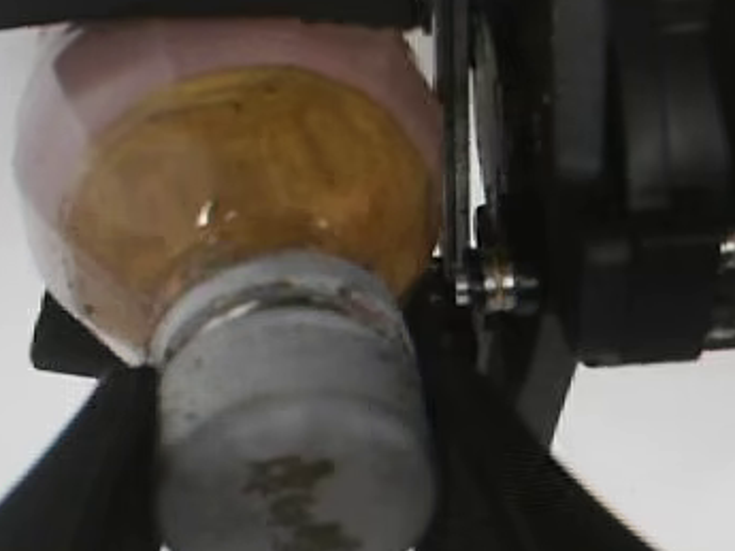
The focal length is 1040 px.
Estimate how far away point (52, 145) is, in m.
0.134
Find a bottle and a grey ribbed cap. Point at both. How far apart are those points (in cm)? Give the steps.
Bottle: at (248, 179), depth: about 12.4 cm
Grey ribbed cap: at (292, 447), depth: about 10.2 cm
Gap in the image plane: about 2.8 cm
Depth gap = 12.4 - 10.2 = 2.2 cm
Straight-line distance = sqrt(gap in the image plane^2 + depth gap^2) = sqrt(2.8^2 + 2.2^2) = 3.6 cm
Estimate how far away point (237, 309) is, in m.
0.110
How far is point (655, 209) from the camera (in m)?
0.120
